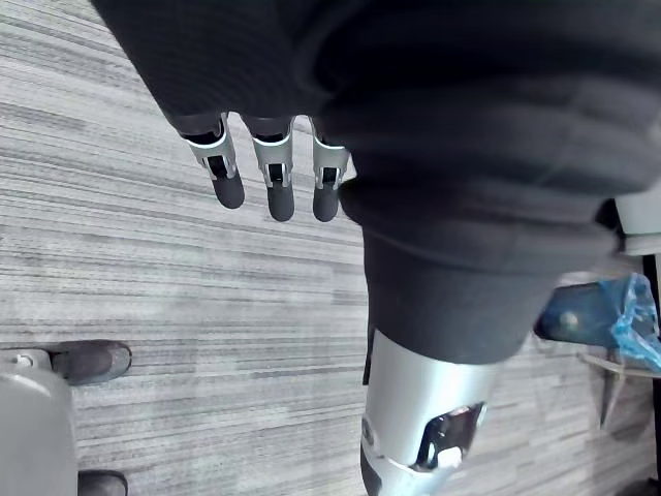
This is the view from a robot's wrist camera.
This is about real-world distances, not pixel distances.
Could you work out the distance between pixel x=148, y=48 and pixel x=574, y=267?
~0.097 m
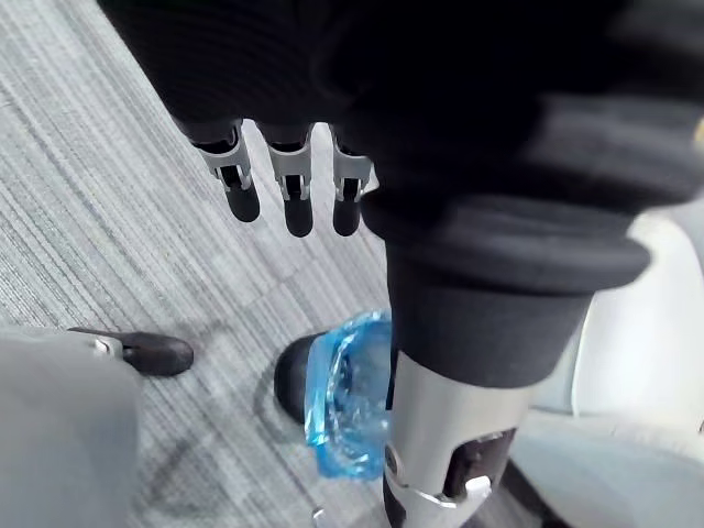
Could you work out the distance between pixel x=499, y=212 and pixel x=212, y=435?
~0.652 m
